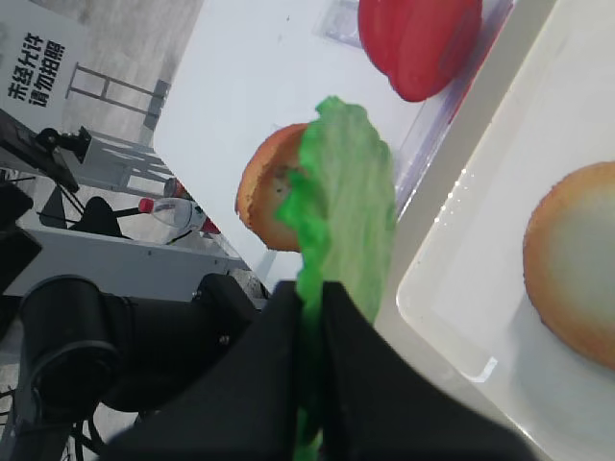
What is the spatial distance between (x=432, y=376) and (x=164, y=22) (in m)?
2.853

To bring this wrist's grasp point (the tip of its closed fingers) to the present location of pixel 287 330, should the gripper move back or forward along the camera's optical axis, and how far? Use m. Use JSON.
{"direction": "back", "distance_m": 0.031}

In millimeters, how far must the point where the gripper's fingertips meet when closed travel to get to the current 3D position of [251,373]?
47

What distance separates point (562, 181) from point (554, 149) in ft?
0.106

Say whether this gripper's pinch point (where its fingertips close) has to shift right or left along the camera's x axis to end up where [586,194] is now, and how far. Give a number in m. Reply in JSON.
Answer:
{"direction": "right", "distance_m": 0.133}

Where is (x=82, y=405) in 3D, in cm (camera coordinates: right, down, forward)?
(-16.8, 14.0, 34.9)

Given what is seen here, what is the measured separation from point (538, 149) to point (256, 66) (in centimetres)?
32.2

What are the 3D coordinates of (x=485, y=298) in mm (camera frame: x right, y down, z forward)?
(102, 48, 274)

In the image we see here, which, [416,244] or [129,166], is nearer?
[416,244]

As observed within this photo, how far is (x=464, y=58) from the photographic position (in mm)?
301

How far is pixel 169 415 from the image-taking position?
63mm

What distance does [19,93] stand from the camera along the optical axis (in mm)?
1101

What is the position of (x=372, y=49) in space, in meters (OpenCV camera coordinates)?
(0.037, -0.098, 0.278)

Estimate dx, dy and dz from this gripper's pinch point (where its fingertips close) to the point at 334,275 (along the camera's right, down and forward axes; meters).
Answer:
(0.007, -0.009, 0.001)

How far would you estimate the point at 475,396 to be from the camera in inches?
10.44

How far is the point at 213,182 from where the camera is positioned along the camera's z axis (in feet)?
1.701

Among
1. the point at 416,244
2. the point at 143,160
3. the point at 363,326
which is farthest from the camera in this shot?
the point at 143,160

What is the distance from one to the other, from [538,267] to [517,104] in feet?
0.339

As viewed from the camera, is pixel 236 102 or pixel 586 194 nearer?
pixel 586 194

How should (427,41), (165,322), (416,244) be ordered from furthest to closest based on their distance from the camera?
1. (165,322)
2. (416,244)
3. (427,41)

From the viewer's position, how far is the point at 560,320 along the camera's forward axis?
0.228 m

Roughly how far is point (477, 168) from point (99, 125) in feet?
10.442

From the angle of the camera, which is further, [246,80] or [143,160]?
[143,160]

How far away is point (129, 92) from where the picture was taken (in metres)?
2.887

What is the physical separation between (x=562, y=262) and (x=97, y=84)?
2.888m

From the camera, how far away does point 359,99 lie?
1.250 ft

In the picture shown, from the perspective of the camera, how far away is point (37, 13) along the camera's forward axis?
3.597ft
